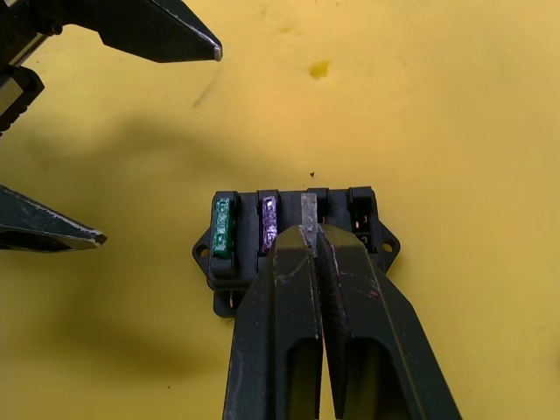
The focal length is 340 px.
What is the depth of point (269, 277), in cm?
7.1
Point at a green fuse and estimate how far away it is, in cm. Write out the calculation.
Position in the image: (222, 207)
Endpoints: (221, 256), (224, 199)
Apparent span = √((224 − 221)² + (256 − 199)²) = 57 px
Real span ≈ 2.1 cm
Distance from the camera = focal length × real span / apparent span = 340 × 2.1 / 57 = 12.5 cm
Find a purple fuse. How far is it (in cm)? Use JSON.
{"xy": [269, 201], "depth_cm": 13.0}
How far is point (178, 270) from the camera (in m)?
0.147
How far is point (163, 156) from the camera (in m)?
0.170
